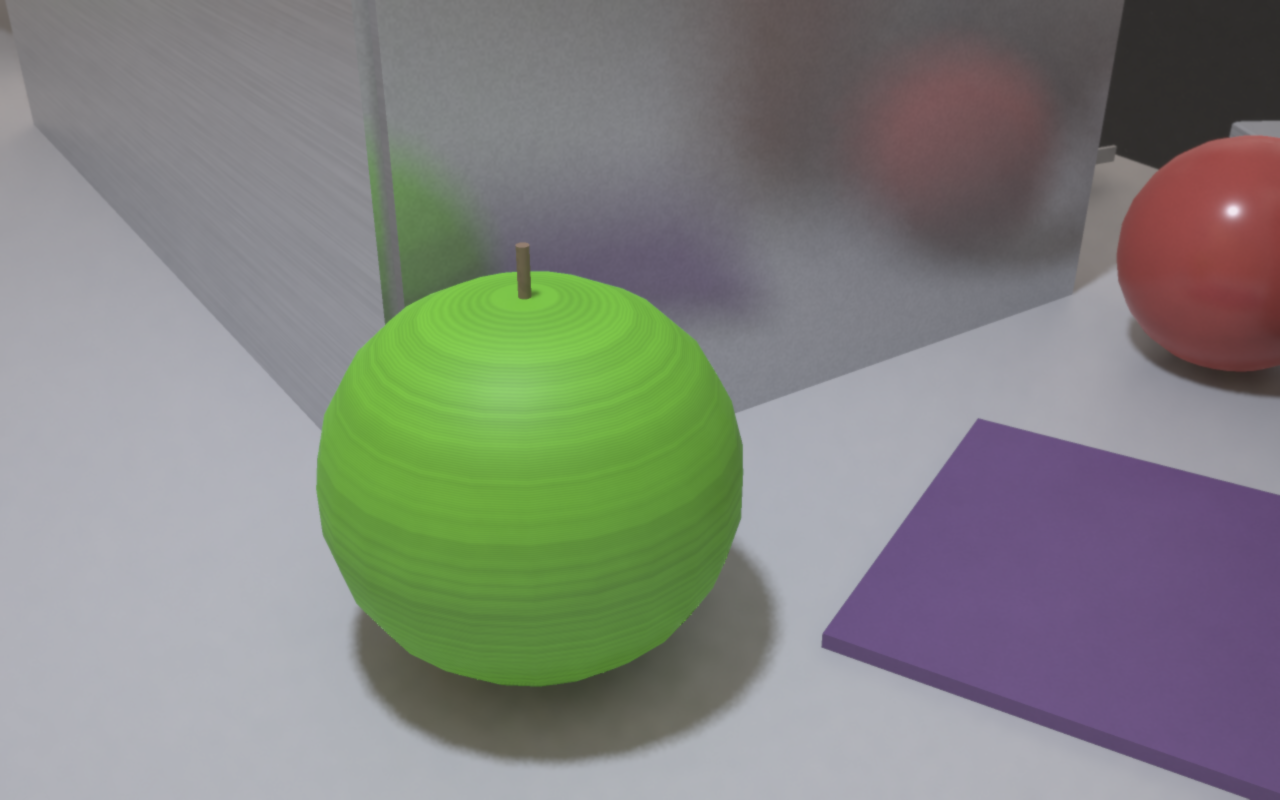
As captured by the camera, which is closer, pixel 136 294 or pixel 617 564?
pixel 617 564

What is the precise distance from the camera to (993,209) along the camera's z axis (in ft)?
1.265

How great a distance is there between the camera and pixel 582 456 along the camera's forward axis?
217 mm

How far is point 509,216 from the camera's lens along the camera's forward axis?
289 millimetres

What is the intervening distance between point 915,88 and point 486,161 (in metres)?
0.130

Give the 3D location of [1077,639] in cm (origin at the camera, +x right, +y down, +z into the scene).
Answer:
(9.0, 4.9, 26.6)

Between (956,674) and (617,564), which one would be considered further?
(956,674)

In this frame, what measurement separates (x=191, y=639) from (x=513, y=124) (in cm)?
12.9

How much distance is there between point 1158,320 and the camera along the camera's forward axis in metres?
0.363

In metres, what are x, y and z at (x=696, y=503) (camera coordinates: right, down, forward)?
(0.010, 0.018, 0.229)

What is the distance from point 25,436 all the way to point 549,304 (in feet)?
0.613

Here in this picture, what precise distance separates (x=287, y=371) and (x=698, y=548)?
0.562 ft

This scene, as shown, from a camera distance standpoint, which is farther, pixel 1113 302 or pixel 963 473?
pixel 1113 302

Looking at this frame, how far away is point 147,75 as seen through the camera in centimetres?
39.8

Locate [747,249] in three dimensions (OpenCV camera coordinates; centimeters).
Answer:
(2.8, -3.9, 33.5)

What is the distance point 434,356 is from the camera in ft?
0.743

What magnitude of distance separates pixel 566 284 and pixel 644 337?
21mm

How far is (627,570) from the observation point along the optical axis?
0.223 meters

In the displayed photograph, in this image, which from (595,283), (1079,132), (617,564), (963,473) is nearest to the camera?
(617,564)

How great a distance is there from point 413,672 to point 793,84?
0.169 meters

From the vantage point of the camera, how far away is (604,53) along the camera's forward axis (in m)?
0.286

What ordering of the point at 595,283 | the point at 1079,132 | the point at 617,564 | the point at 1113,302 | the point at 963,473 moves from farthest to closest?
the point at 1113,302 > the point at 1079,132 > the point at 963,473 > the point at 595,283 > the point at 617,564

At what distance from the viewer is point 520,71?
0.276m
